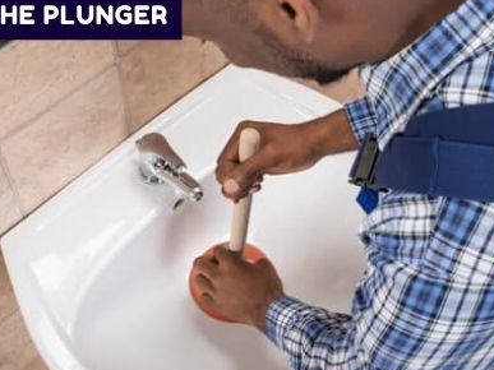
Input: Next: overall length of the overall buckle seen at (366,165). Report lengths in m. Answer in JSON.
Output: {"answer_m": 0.07}
